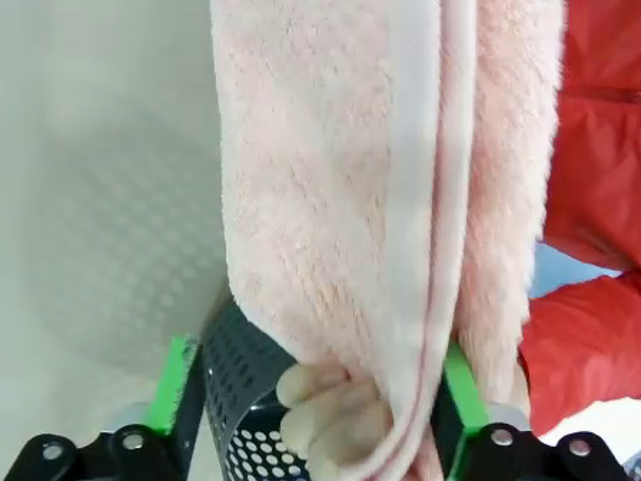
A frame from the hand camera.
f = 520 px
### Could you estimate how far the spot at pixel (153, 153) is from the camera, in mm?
497mm

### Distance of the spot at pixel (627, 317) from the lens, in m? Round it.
0.39m

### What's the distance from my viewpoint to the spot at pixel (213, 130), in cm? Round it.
52cm

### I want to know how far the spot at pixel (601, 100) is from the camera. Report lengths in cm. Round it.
39cm

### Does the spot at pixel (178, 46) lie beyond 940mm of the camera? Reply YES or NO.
NO

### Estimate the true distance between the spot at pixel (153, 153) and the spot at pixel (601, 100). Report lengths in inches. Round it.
17in

